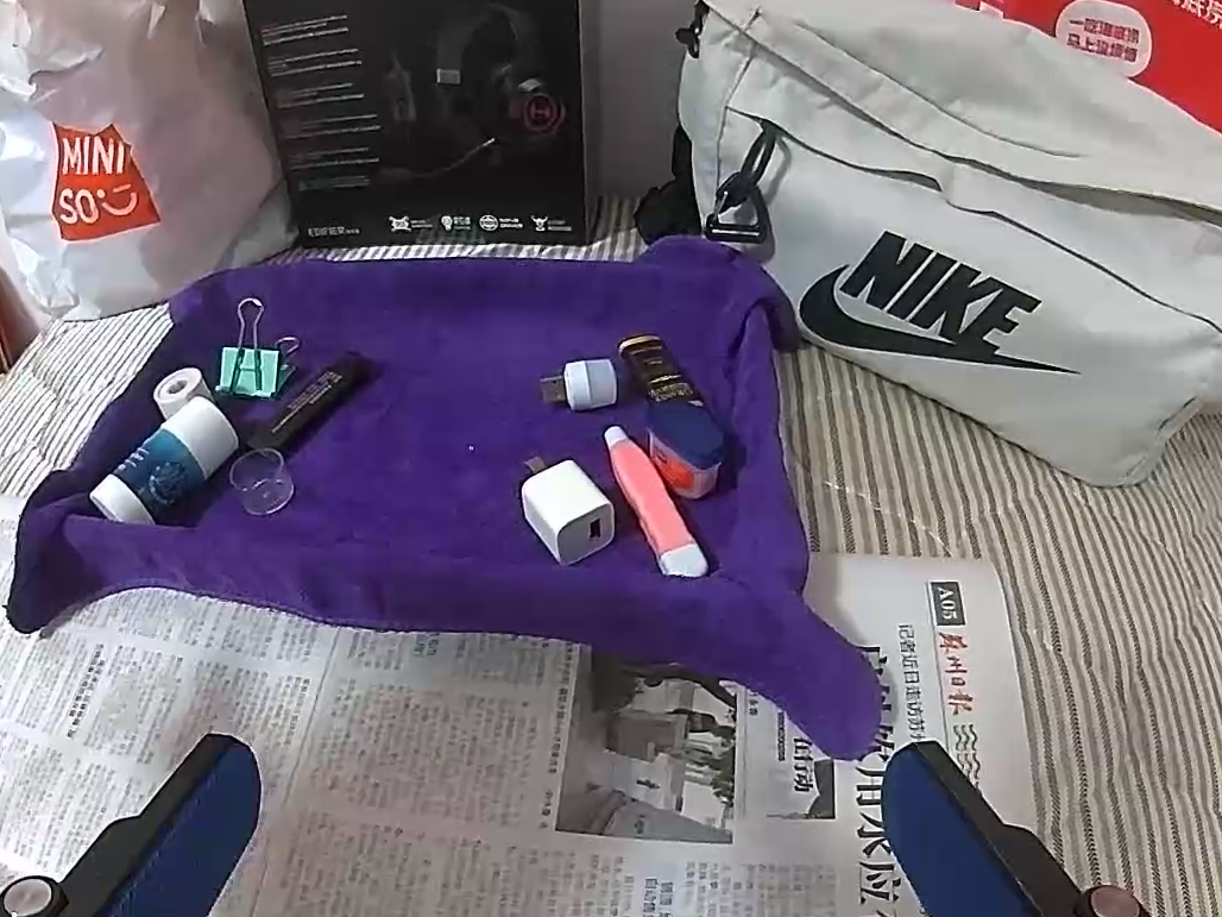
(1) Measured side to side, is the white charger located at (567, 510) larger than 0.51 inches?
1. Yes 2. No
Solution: 1
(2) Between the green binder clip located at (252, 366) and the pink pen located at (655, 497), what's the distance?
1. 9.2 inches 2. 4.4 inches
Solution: 1
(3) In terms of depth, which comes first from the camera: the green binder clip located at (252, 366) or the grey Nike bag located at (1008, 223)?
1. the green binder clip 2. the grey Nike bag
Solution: 2
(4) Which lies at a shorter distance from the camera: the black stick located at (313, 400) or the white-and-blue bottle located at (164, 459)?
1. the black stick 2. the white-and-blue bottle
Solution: 2
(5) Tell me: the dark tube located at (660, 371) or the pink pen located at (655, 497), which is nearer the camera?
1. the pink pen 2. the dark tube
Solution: 1
